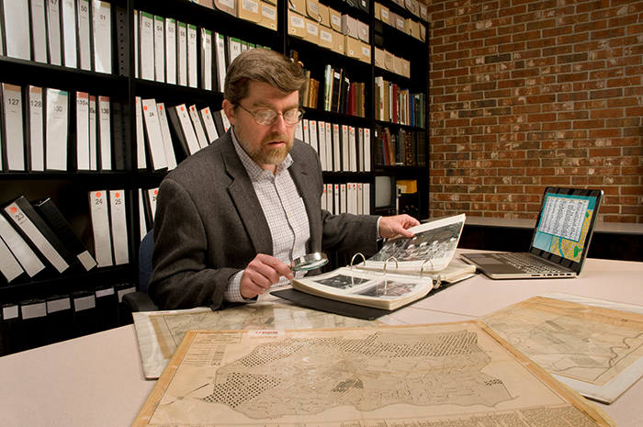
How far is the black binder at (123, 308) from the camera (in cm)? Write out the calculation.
Edges: (124, 283), (128, 323)
Physical span ~ 17.7 cm
Span in the image = sqrt((128 - 124)**2 + (323 - 283)**2) = 40 px
Focal length ~ 410 px
Distance = focal length * physical span / span in the image = 410 * 17.7 / 40 = 181.4 cm
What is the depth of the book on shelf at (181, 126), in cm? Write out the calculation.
Edges: (175, 105), (192, 154)
Physical span ~ 24.4 cm
Span in the image = sqrt((192 - 175)**2 + (154 - 105)**2) = 52 px
Distance = focal length * physical span / span in the image = 410 * 24.4 / 52 = 192.4 cm
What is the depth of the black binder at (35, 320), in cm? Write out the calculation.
Edges: (32, 299), (38, 346)
Physical span ~ 17.9 cm
Span in the image = sqrt((38 - 32)**2 + (346 - 299)**2) = 47 px
Distance = focal length * physical span / span in the image = 410 * 17.9 / 47 = 156.1 cm
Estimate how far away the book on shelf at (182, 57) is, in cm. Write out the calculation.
Edges: (182, 22), (182, 85)
Physical span ~ 29.4 cm
Span in the image = 85 - 22 = 63 px
Distance = focal length * physical span / span in the image = 410 * 29.4 / 63 = 191.3 cm
